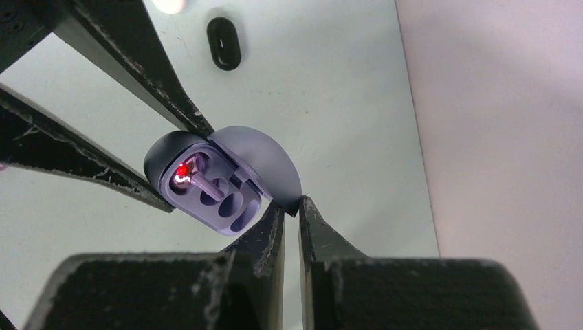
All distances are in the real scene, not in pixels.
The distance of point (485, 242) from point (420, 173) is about one hundred ninety-six millimetres.
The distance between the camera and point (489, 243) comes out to six hundred seventeen millimetres.
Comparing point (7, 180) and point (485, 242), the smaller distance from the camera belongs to point (7, 180).
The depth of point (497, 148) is five hundred sixteen millimetres.
